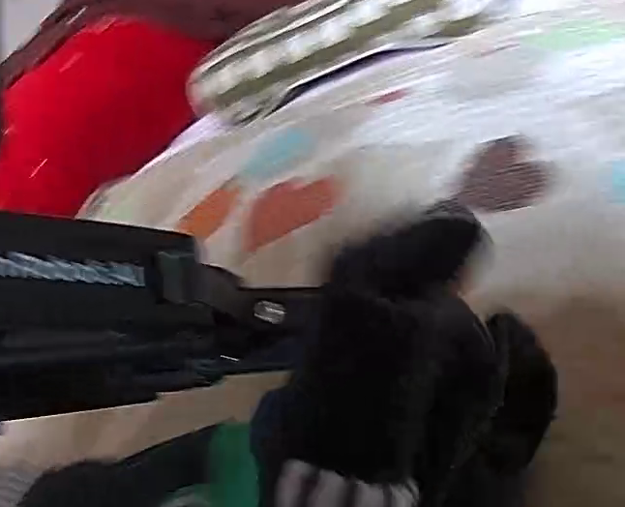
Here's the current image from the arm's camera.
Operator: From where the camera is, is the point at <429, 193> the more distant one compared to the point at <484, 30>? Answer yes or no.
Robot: no
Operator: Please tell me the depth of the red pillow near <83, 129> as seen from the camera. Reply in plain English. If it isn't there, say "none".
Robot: The camera is separated from the red pillow near <83, 129> by 0.784 meters.
